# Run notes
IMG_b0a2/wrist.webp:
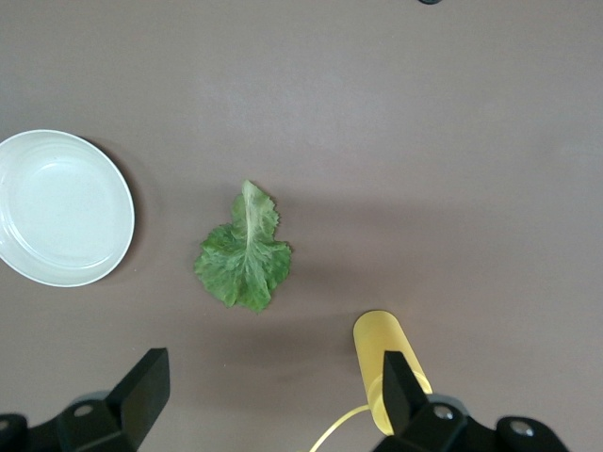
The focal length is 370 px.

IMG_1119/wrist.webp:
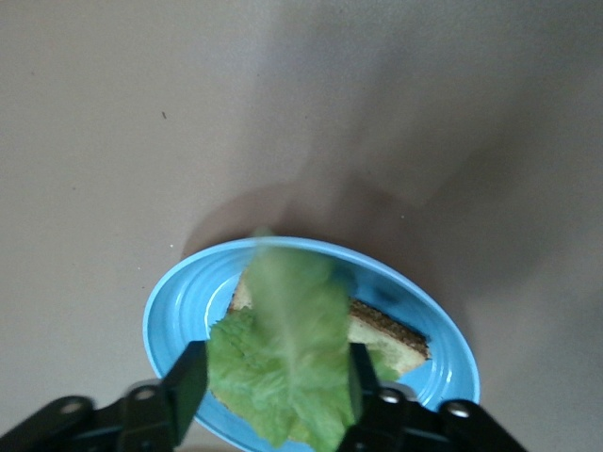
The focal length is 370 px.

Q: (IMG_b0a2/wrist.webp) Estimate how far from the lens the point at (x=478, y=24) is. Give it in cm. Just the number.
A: 42.3
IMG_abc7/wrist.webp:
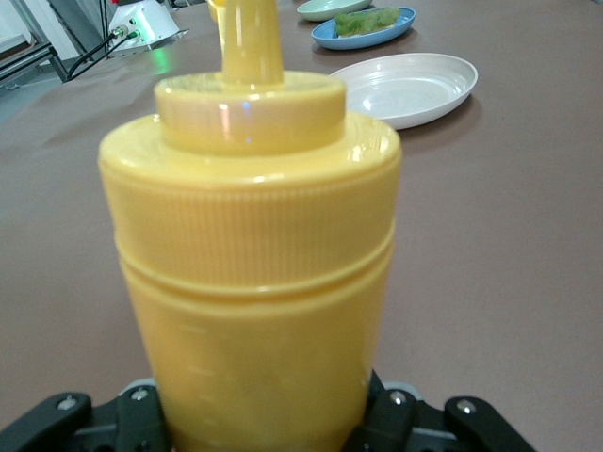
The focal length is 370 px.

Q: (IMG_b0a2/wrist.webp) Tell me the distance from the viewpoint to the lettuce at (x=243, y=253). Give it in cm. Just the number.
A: 46.6
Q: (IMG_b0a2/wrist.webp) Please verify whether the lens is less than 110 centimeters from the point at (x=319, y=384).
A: yes
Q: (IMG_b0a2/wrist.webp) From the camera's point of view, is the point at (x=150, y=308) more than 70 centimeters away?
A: no
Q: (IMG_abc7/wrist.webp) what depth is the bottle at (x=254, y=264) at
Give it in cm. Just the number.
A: 7.0
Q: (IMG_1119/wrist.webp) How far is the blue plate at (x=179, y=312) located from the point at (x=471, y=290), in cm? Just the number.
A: 16.8
